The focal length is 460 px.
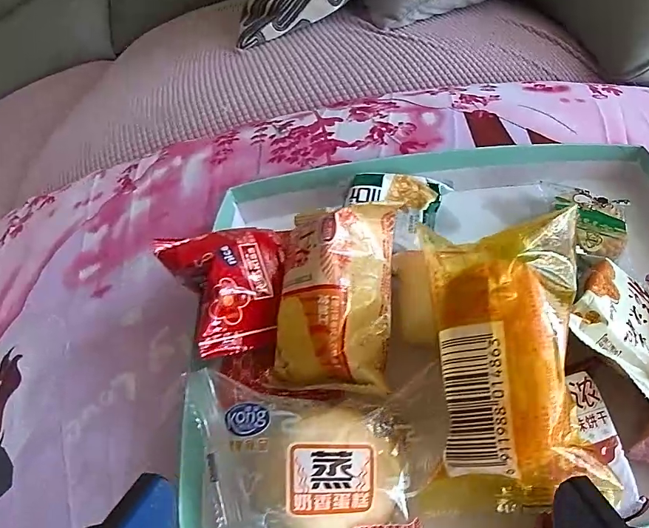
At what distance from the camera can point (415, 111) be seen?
1.179ft

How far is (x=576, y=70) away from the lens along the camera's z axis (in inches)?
16.55

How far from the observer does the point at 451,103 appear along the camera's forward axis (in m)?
0.361

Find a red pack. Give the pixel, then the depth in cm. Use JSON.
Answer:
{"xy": [234, 289], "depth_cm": 20.0}

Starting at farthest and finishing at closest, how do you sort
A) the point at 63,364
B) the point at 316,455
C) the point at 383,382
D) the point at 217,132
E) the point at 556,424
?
the point at 217,132, the point at 63,364, the point at 383,382, the point at 316,455, the point at 556,424

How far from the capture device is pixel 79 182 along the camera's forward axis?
1.378 feet

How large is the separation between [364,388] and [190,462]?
0.084 m

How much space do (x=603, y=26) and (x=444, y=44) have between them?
0.629ft

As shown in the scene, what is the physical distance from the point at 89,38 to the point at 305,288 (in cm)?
98.5

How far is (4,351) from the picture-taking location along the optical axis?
28.5 centimetres

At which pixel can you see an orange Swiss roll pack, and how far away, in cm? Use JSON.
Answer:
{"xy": [338, 304], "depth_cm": 18.1}

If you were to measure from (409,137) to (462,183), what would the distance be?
7.0 centimetres

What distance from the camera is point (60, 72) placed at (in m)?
0.838

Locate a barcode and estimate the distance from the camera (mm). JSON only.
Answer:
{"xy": [500, 356], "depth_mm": 126}

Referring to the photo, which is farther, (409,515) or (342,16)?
(342,16)

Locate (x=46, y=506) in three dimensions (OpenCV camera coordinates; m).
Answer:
(-0.165, 0.129, 0.199)

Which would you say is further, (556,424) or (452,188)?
(452,188)

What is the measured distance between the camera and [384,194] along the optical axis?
26.2 centimetres

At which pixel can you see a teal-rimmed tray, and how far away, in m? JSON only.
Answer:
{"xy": [192, 501], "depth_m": 0.169}

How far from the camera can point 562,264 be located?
141 millimetres

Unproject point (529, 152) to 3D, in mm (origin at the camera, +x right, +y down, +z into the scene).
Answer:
(131, -78, 272)

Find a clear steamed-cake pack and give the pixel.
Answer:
(330, 481)
